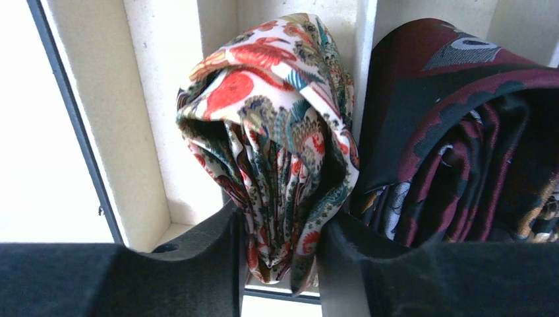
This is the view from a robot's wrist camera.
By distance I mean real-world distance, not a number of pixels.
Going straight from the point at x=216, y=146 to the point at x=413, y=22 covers 4.0 inches.
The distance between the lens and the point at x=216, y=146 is 3.6 inches.
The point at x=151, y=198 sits 7.0 inches from the camera.
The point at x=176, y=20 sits 5.5 inches from the camera.
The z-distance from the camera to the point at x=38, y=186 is 8.4 inches.
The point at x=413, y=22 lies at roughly 4.9 inches from the camera.
